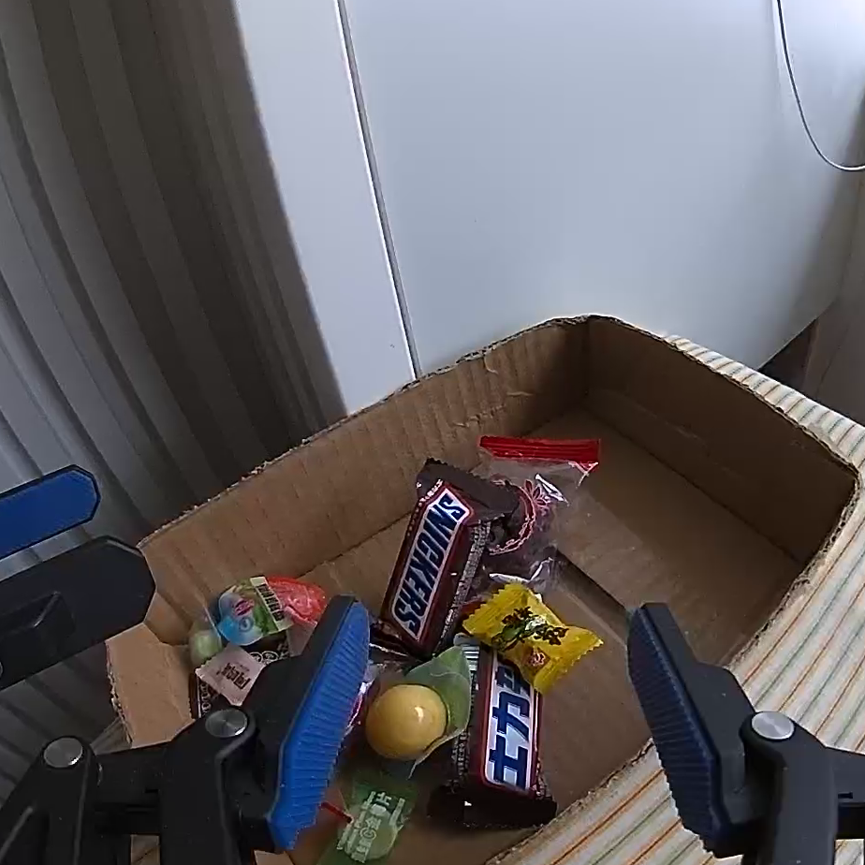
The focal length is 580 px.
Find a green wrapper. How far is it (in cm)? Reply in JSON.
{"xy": [370, 832], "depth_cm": 16.2}
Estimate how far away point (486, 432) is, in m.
0.28
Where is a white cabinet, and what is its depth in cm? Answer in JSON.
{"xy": [537, 109], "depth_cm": 22.4}
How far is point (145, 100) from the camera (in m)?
0.21
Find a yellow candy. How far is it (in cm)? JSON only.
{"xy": [533, 633], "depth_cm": 19.3}
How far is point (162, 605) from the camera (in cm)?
20.7
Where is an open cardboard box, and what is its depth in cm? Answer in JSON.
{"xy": [725, 417], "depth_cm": 23.8}
